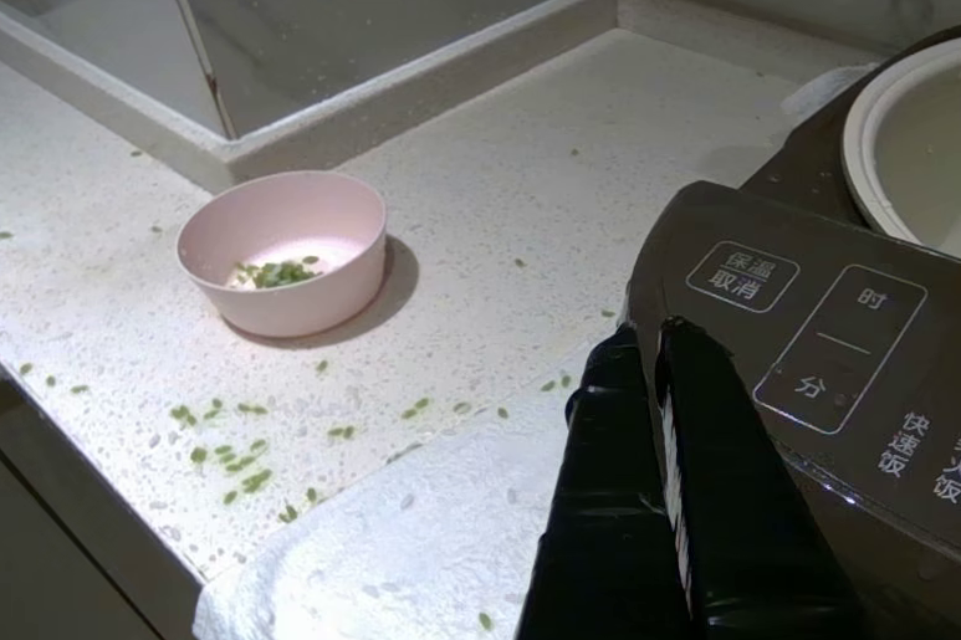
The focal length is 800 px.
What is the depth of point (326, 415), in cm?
41.7
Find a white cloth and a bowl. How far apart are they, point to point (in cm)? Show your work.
White cloth: at (338, 623), depth ≈ 32.8 cm
Bowl: at (294, 216), depth ≈ 50.5 cm
Difference across the image ≈ 22.2 cm
Depth difference = 50.5 - 32.8 = 17.7 cm
Straight-line distance = √(difference across the image² + depth difference²) = √(22.2² + 17.7²) = 28.4 cm
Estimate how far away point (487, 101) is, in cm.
65.7
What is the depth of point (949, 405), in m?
0.15
